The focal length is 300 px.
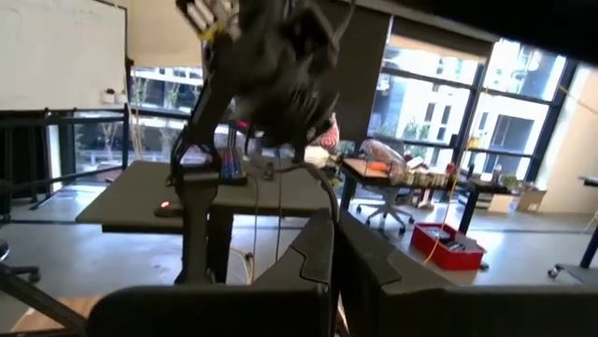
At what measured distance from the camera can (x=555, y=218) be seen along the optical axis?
176.76 inches

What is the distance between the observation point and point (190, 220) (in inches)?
23.65

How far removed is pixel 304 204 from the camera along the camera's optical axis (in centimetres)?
101.5

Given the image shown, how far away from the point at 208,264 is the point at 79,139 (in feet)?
8.603

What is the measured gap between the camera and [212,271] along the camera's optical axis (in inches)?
38.27

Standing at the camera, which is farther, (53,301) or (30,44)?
(30,44)

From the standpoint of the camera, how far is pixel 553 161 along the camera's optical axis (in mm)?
4396

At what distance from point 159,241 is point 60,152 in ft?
4.177

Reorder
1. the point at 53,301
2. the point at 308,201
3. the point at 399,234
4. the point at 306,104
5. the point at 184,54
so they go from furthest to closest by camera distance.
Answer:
the point at 399,234
the point at 184,54
the point at 308,201
the point at 53,301
the point at 306,104

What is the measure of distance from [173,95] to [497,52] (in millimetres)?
4003

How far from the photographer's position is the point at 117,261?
206.5 centimetres

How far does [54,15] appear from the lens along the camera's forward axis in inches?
82.61

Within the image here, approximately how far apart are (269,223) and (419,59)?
103.74 inches

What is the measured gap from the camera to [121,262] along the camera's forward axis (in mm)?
2064

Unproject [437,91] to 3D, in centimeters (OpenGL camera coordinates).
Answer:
(168.9, 99.2, -381.6)

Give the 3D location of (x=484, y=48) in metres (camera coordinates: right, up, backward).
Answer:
(2.255, 1.520, -3.754)

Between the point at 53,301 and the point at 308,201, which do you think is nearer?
the point at 53,301

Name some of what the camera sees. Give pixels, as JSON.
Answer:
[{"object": "thin wire", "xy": [327, 188]}]
